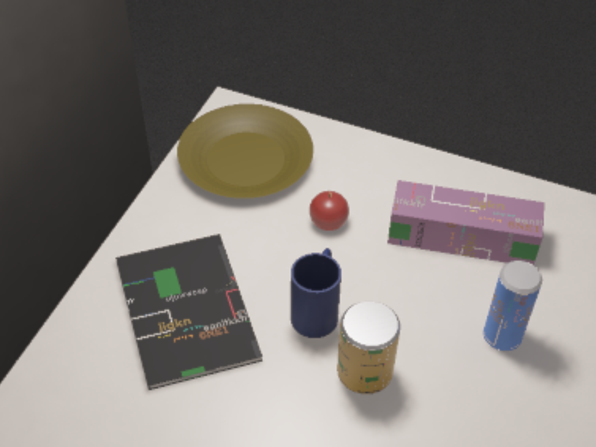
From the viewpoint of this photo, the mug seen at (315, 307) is 1.2 m away.
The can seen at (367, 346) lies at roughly 1.1 m from the camera.
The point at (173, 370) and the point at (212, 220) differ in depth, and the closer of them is the point at (173, 370).
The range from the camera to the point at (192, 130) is 1.5 m.
